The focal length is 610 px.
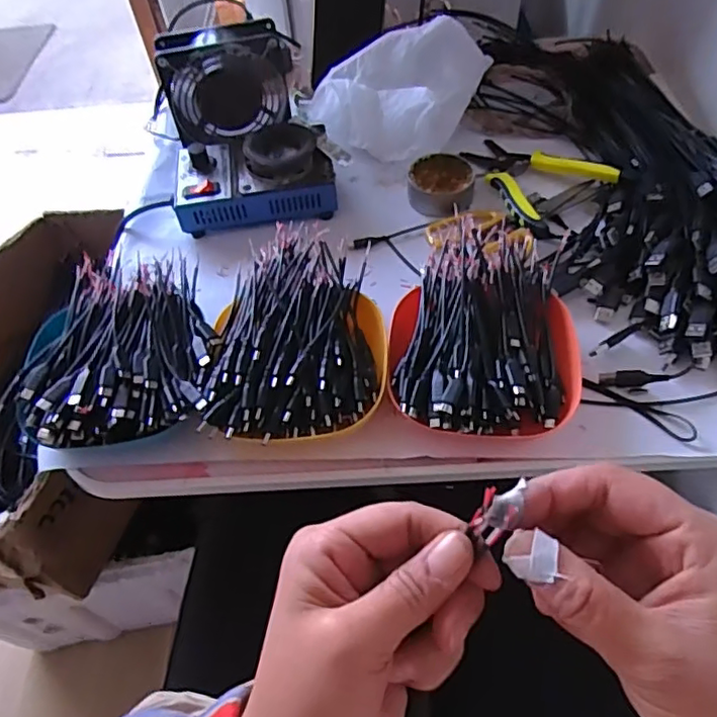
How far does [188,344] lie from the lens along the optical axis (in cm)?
46.2

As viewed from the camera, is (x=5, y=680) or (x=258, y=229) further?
(x=5, y=680)

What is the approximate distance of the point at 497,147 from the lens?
0.64 meters

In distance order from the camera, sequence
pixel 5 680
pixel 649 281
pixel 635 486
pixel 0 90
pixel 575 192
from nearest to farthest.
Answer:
pixel 635 486
pixel 649 281
pixel 575 192
pixel 5 680
pixel 0 90

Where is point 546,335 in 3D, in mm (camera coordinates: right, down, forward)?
(139, -17, 454)

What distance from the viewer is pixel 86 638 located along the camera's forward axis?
2.786ft

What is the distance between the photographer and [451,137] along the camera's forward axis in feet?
2.08

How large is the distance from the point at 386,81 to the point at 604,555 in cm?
52.2

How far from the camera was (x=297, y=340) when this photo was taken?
17.52 inches

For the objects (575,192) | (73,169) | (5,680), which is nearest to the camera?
(575,192)

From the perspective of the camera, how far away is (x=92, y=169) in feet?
4.98

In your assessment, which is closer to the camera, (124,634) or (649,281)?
(649,281)

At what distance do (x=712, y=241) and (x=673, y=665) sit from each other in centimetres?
38.4

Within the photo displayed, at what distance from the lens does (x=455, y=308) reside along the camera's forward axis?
0.45 meters

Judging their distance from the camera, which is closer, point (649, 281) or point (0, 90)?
point (649, 281)

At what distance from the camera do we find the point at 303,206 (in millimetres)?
576

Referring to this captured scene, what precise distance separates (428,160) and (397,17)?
0.729 feet

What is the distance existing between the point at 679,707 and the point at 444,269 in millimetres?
334

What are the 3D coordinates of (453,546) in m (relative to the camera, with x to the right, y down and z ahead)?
(0.036, 0.072, 0.234)

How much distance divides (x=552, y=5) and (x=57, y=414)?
3.763 feet

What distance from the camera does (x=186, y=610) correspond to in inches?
18.20

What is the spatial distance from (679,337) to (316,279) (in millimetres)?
278

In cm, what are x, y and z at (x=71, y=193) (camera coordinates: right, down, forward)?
(-68.8, -39.5, 147.2)
